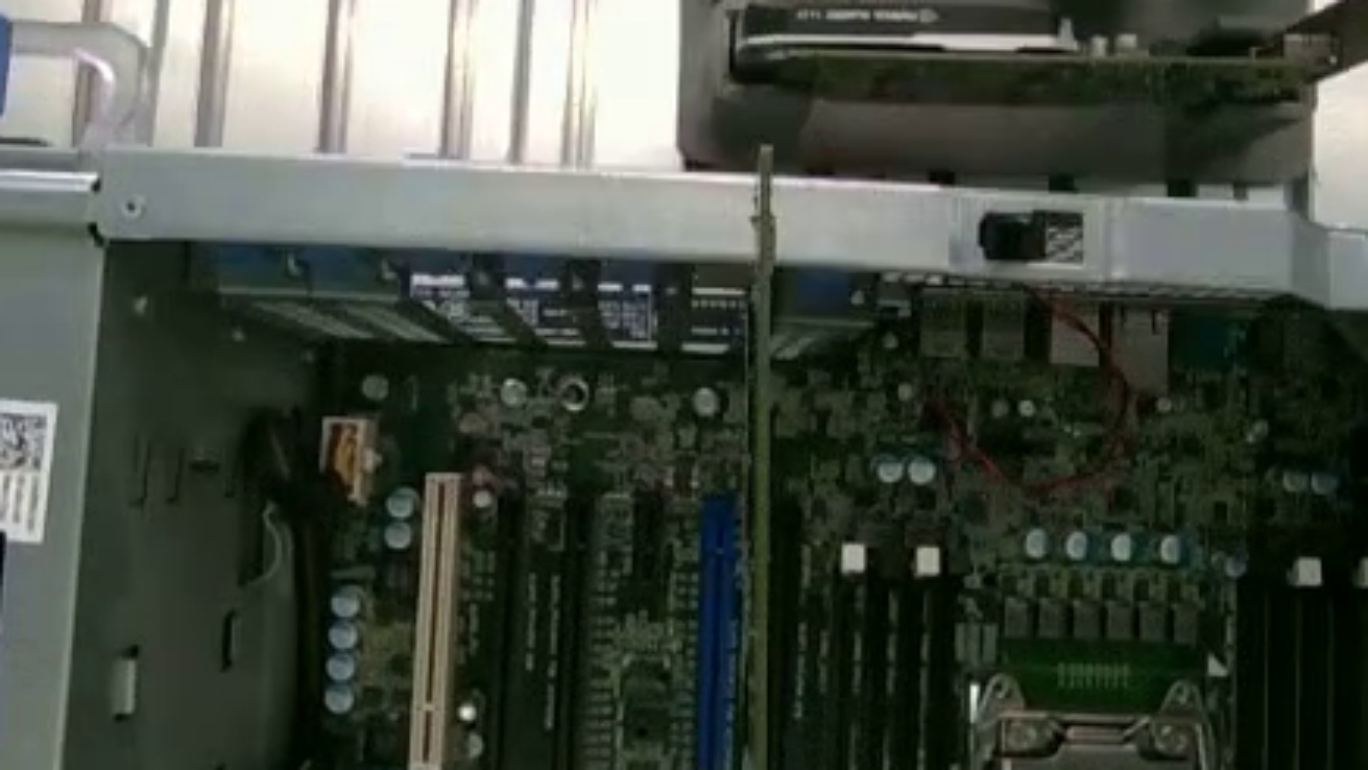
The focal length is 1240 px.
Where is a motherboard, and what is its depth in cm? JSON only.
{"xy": [1028, 489], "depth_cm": 37.5}
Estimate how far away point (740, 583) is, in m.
0.369
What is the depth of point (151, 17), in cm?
39.7
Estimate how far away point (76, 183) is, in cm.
22.6
